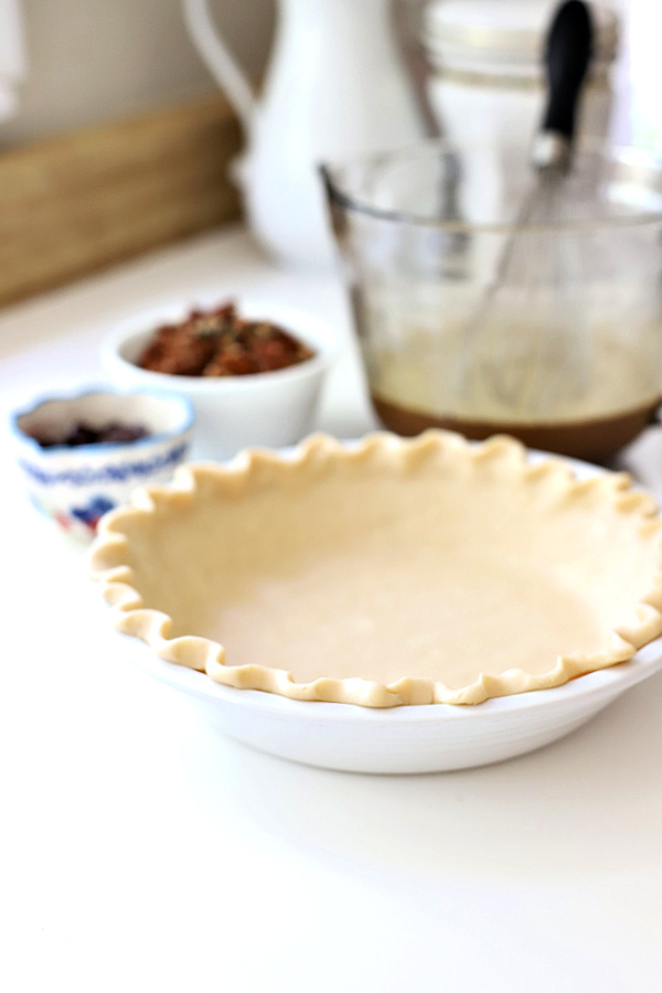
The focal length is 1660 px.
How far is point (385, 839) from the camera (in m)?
0.631
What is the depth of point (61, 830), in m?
0.637
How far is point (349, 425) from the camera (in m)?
0.938
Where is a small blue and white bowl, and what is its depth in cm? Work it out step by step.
Pixel: (99, 462)
Edges: (27, 480), (194, 416)
Size in the image = √((194 − 27)² + (480 − 416)²) = 179 px
Actual size ≈ 8.5 cm
Distance from the camera = focal length × actual size ÷ size in the image = 1660 × 8.5 ÷ 179 = 78.8 cm
